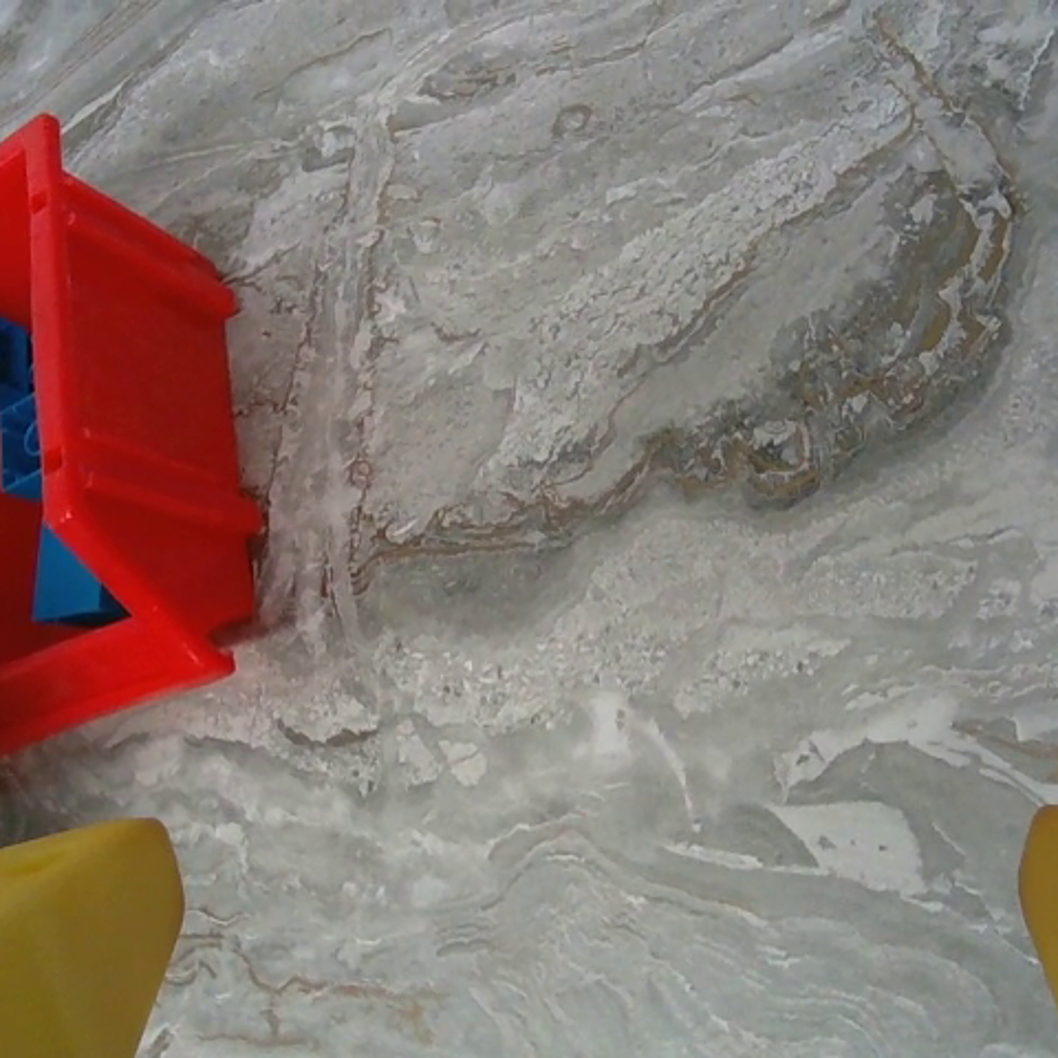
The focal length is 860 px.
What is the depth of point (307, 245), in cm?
32.1
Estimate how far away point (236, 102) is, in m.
0.356
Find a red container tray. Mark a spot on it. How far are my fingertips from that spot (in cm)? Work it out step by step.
Where the fingertips would meet: pixel (601, 855), depth: about 9.3 cm
Red container tray: pixel (126, 309), depth: about 27.3 cm
Forward = object depth - fingertip depth = 27.3 - 9.3 = 18.0 cm
Right of the fingertips: about -15.0 cm
Down from the fingertips: about -10.6 cm
Straight-line distance = sqrt(forward^2 + right^2 + down^2) = sqrt(18.0^2 + (-15.0)^2 + (-10.6)^2) = 25.7 cm
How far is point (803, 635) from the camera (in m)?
0.220
